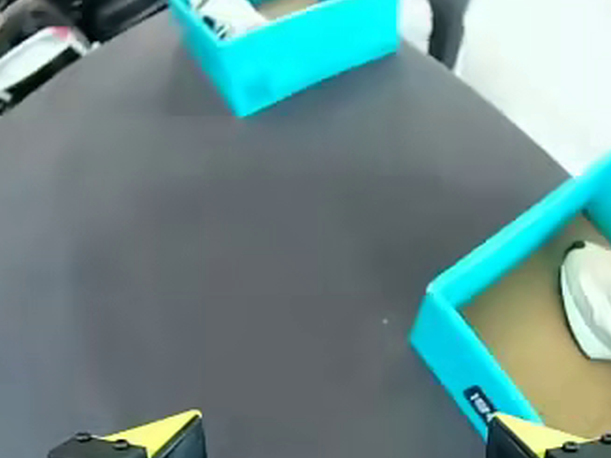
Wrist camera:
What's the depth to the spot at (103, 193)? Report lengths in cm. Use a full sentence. The spot at (103, 193) lies at roughly 56.8 centimetres from the camera.
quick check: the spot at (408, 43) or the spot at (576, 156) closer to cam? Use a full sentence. Depth-wise, of the spot at (408, 43) and the spot at (576, 156), the nearer is the spot at (408, 43).
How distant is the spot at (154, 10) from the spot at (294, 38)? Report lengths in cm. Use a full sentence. Measured point to point, the spot at (294, 38) and the spot at (154, 10) are 162.0 centimetres apart.
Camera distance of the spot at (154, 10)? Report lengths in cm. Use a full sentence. The distance between the lens and the spot at (154, 10) is 167.6 centimetres.
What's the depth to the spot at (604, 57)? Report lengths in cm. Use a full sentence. The camera is separated from the spot at (604, 57) by 180.1 centimetres.
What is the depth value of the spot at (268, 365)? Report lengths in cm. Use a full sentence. The spot at (268, 365) appears at a camera distance of 39.5 centimetres.
